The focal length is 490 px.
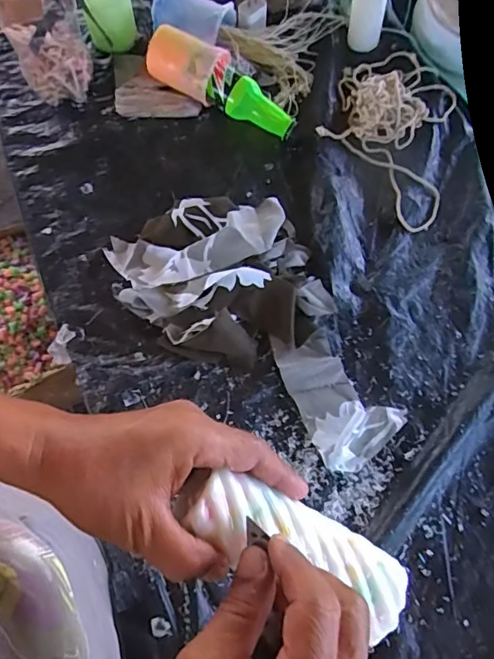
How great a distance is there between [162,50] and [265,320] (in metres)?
0.40

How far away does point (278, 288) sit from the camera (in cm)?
55.7

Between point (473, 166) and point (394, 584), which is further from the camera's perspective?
point (473, 166)

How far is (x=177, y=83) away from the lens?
2.189 feet

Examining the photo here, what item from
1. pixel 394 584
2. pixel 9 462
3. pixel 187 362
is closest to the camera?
pixel 9 462

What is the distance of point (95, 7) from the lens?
2.258 feet

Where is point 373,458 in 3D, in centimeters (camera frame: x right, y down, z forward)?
(13.7, 13.9, 52.3)

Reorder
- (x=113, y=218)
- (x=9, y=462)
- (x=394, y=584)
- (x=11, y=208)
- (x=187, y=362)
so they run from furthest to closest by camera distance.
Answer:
(x=11, y=208) > (x=113, y=218) > (x=187, y=362) > (x=394, y=584) > (x=9, y=462)

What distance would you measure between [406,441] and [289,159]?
15.41 inches

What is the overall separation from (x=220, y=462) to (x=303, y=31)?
0.71 metres

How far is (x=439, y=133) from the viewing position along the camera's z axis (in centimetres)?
67.8

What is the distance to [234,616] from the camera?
228 millimetres

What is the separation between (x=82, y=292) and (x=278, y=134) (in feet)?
1.13

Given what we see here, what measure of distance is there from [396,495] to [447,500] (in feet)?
0.18

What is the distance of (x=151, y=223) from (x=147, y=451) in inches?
16.24

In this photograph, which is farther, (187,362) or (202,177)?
(202,177)

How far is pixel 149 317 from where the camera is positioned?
0.57 meters

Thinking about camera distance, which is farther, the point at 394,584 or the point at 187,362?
the point at 187,362

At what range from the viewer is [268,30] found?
715 millimetres

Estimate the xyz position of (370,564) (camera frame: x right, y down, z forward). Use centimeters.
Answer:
(7.1, 13.5, 28.0)

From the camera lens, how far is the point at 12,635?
25.9 centimetres

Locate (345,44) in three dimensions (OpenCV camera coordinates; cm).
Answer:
(14.8, -42.9, 73.4)

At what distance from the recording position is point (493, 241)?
1.999 feet
